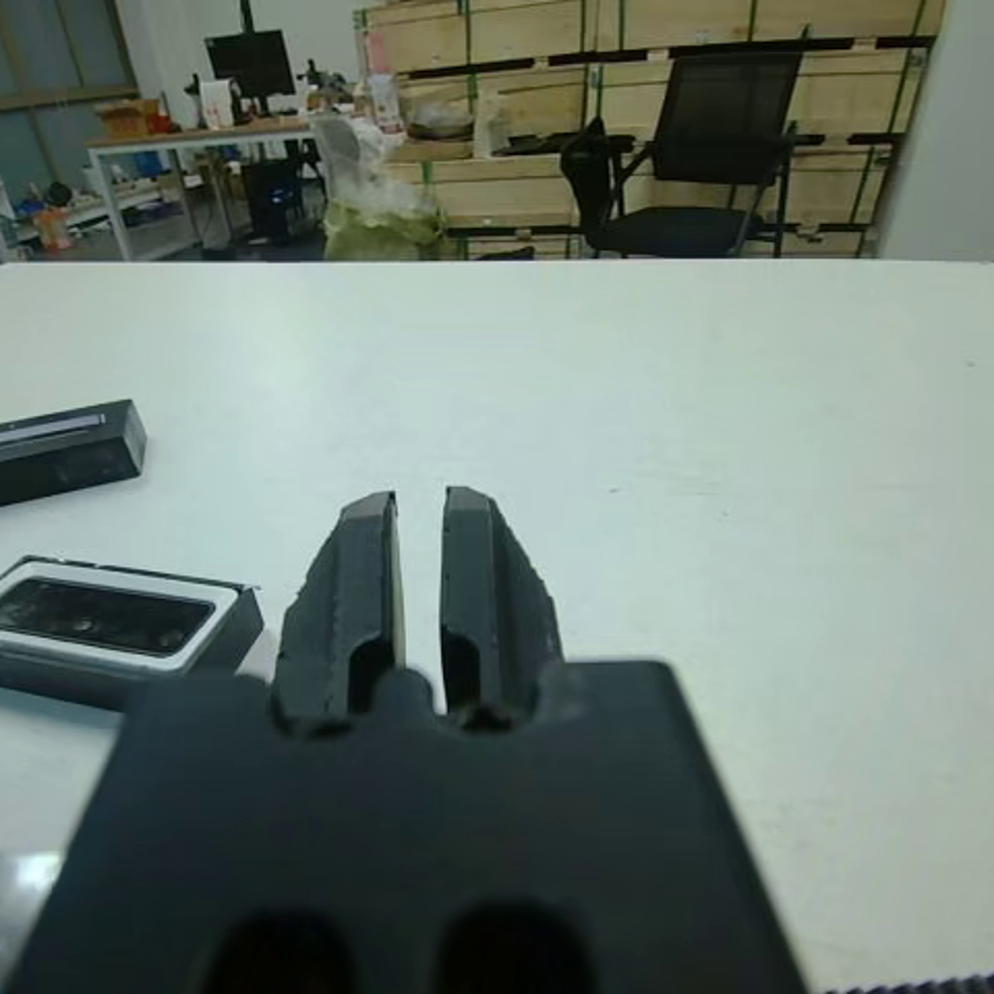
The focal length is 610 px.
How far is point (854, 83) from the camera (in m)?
2.06
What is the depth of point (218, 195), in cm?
371.6
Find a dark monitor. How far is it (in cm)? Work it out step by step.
Location: (255, 61)
Edges: (214, 71), (287, 61)
Size in the image = sqrt((287 - 214)**2 + (71 - 61)**2) = 74 px
Physical size ~ 40.4 cm
Distance from the camera = focal length * physical size / size in the image = 610 * 40.4 / 74 = 333.0 cm
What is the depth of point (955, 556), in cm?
24.2
